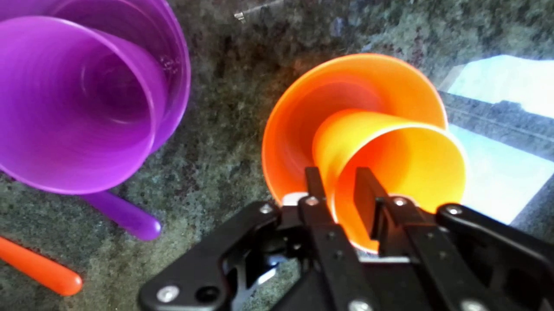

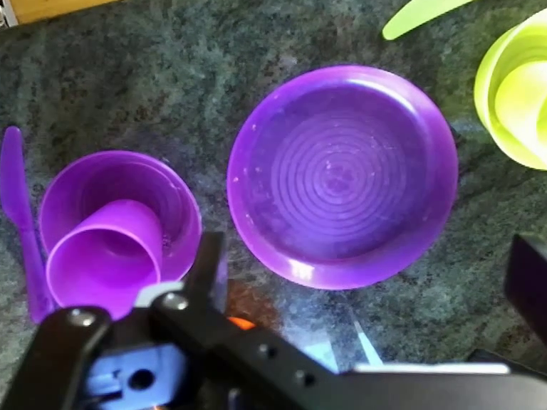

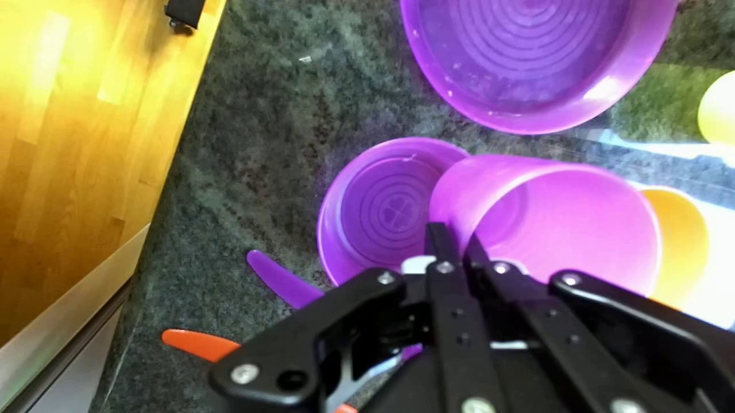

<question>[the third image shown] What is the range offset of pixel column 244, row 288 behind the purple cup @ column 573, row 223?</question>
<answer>Taking the purple cup @ column 573, row 223 as the reference, pixel column 244, row 288 is farther away by 4.8 inches.</answer>
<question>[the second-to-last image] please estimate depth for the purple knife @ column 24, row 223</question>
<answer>The distance between the lens and the purple knife @ column 24, row 223 is 16.9 inches.</answer>
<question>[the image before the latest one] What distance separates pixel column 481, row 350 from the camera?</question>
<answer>The camera is separated from pixel column 481, row 350 by 19.7 inches.</answer>
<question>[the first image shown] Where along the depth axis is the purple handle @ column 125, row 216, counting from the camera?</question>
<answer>The purple handle @ column 125, row 216 is at a depth of 9.5 inches.</answer>
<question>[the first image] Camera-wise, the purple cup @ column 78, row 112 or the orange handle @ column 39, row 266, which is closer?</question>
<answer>In the comparison between the purple cup @ column 78, row 112 and the orange handle @ column 39, row 266, the closer to the camera is the purple cup.</answer>
